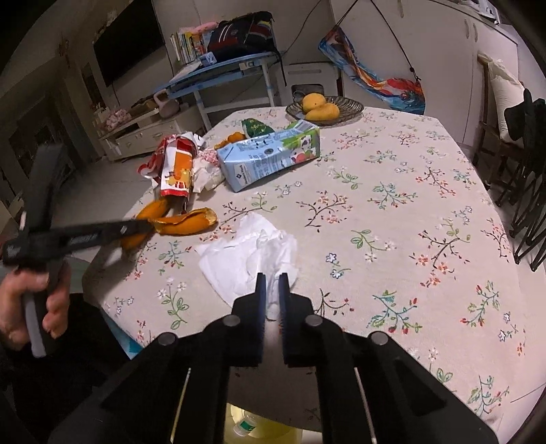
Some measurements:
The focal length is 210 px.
(1) Where along the depth axis is the flowered table at (x=409, y=211), counting from the camera?
Solution: Roughly 16.9cm.
(2) Need depth of the green packet at (x=256, y=128) from the camera.
Solution: Roughly 28.2cm.
(3) How much distance separates the camera from the blue milk carton at (x=269, y=157)?
Solution: Roughly 21.9cm.
(4) Pick the farther one: the woven basket at (x=351, y=106) or the spot at (x=113, y=145).
Solution: The spot at (x=113, y=145).
(5) How much more distant from the viewpoint is the spot at (x=101, y=158) than the torn red snack bag at (x=177, y=167)?
Solution: Roughly 234.4cm.
(6) How much distance separates the camera from the crumpled white tissue at (x=245, y=256)?
Solution: Roughly 16.3cm.
(7) Depth estimate for the spot at (x=379, y=132), please.
Solution: Roughly 28.2cm.
(8) In this image, which is closer: the spot at (x=137, y=90) or the spot at (x=350, y=340)?
Solution: The spot at (x=350, y=340).
